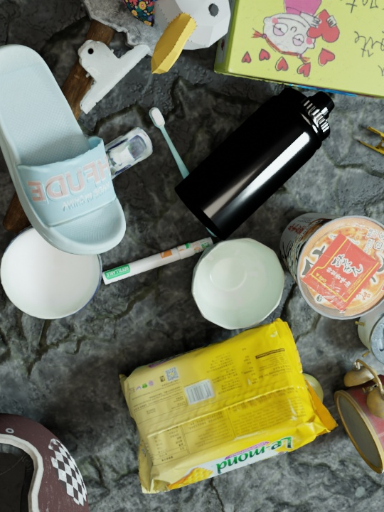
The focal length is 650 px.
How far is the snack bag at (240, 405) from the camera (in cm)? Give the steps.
Endpoints: (139, 480), (330, 413)
Physical size ~ 25.0 cm
Apparent size = sqrt((330 - 139)**2 + (480 - 413)**2) = 202 px
Distance = focal length * physical size / apparent size = 650 * 25.0 / 202 = 80.4 cm
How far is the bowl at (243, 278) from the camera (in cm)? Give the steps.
Endpoints: (191, 283), (284, 283)
Physical size ~ 11.8 cm
Apparent size = 284 - 191 = 93 px
Distance = focal length * physical size / apparent size = 650 * 11.8 / 93 = 82.5 cm
